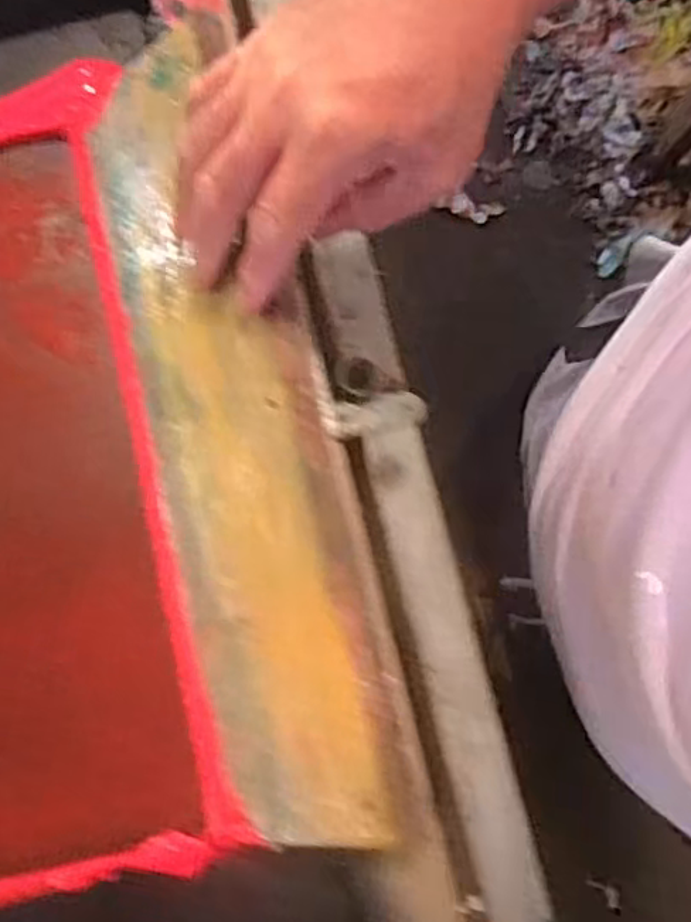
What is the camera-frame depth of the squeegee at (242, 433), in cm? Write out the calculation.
Edges: (159, 36), (326, 846)
True span parallel to the image plane ≈ 40.2 cm
Span in the image = √((326 − 159)² + (846 − 36)²) = 827 px
Focal length ≈ 820 px
Depth = focal length × true span / span in the image = 820 × 40.2 / 827 = 39.9 cm
